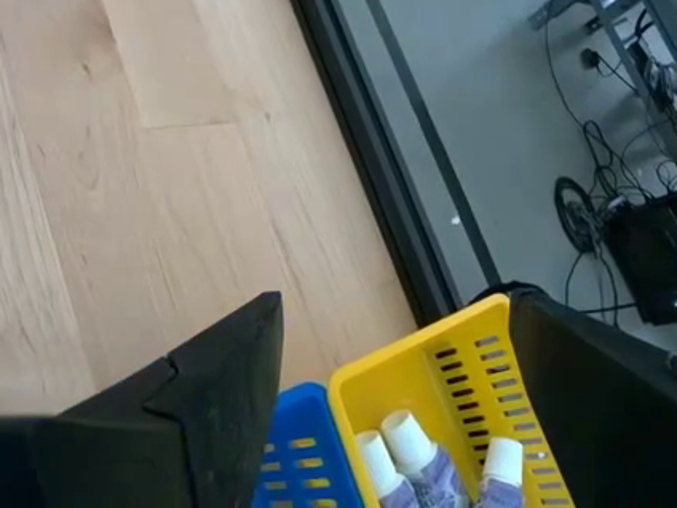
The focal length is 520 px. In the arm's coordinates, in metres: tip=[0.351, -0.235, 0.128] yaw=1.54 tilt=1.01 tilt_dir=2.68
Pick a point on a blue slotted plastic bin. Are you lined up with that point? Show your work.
Blue slotted plastic bin: at (305, 478)
Going straight down, the gripper lands at: (195, 402)
Gap right in the picture ≈ 0.032 m
Gap up in the picture ≈ -0.027 m
Picture right, in the arm's axes = (cos(yaw), sin(yaw)) = (cos(1.54), sin(1.54)) = (0.031, 1.000)
Picture up, in the arm's axes = (-sin(yaw), cos(yaw)) = (-1.000, 0.031)
Move = gap right × picture right + gap up × picture up = 0.032 × (0.031, 1.000) + (-0.027) × (-1.000, 0.031) = (0.028, 0.031) m
Goal = tip + move = (0.351, -0.235) + (0.028, 0.031) = (0.379, -0.204) m
Length of the move = √(0.028² + 0.031²) = 0.042 m
Lined up (within 0.02 m)? 0.042 ≥ 0.02, so no
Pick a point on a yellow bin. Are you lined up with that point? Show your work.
Yellow bin: at (444, 374)
Going straight down, the gripper lands at: (195, 402)
Gap right in the picture ≈ 0.123 m
Gap up in the picture ≈ 0.026 m
Picture right, in the arm's axes = (cos(yaw), sin(yaw)) = (cos(1.54), sin(1.54)) = (0.031, 1.000)
Picture up, in the arm's axes = (-sin(yaw), cos(yaw)) = (-1.000, 0.031)
Move = gap right × picture right + gap up × picture up = 0.123 × (0.031, 1.000) + 0.026 × (-1.000, 0.031) = (-0.022, 0.124) m
Goal = tip + move = (0.351, -0.235) + (-0.022, 0.124) = (0.329, -0.111) m
Length of the move = √((-0.022)² + 0.124²) = 0.126 m
Lined up (within 0.02 m)? 0.126 ≥ 0.02, so no
